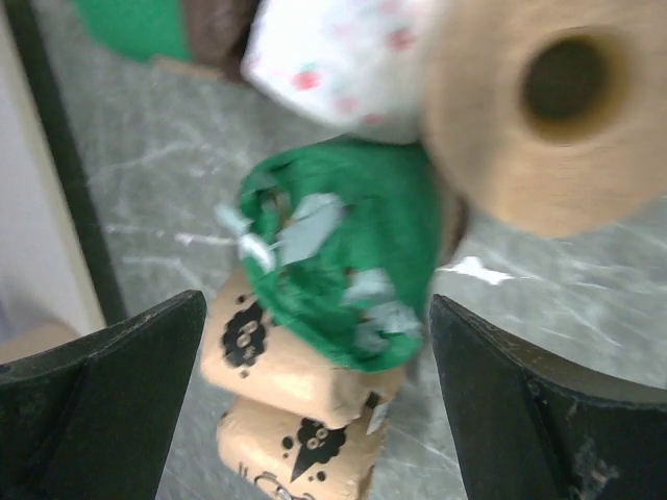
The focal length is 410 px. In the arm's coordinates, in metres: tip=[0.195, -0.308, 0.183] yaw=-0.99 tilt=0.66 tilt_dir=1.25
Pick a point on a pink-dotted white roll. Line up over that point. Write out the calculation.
Pink-dotted white roll: at (344, 61)
Where the gripper would land: (377, 264)
Gap right in the image: about -0.029 m
Gap up in the image: about 0.086 m
Image right, in the arm's axes = (cos(yaw), sin(yaw)) = (cos(-0.99), sin(-0.99)) = (0.549, -0.836)
Image up, in the arm's axes = (-sin(yaw), cos(yaw)) = (0.836, 0.549)
Move = gap right * image right + gap up * image up = -0.029 * (0.549, -0.836) + 0.086 * (0.836, 0.549) = (0.056, 0.071) m
New position = tip + move = (0.195, -0.308) + (0.056, 0.071) = (0.251, -0.237) m
Length of the move = sqrt(0.056^2 + 0.071^2) = 0.090 m
Lined up already (within 0.02 m)? 0.090 >= 0.02, so no
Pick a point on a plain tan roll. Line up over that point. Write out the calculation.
Plain tan roll: at (547, 103)
Where the gripper would land: (377, 264)
Gap right in the image: about 0.058 m
Gap up in the image: about 0.068 m
Image right, in the arm's axes = (cos(yaw), sin(yaw)) = (cos(-0.99), sin(-0.99)) = (0.549, -0.836)
Image up, in the arm's axes = (-sin(yaw), cos(yaw)) = (0.836, 0.549)
Move = gap right * image right + gap up * image up = 0.058 * (0.549, -0.836) + 0.068 * (0.836, 0.549) = (0.089, -0.011) m
New position = tip + move = (0.195, -0.308) + (0.089, -0.011) = (0.284, -0.319) m
Length of the move = sqrt(0.089^2 + (-0.011)^2) = 0.090 m
Lined up already (within 0.02 m)? 0.090 >= 0.02, so no
